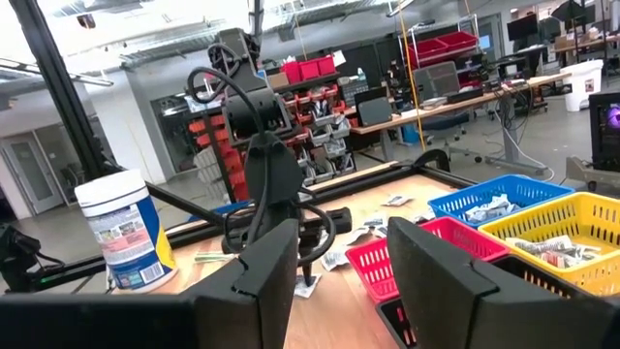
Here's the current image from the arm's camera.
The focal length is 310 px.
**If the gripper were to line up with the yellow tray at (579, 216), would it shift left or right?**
right

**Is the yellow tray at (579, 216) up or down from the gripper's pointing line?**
down

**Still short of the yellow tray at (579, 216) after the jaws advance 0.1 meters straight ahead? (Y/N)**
Y

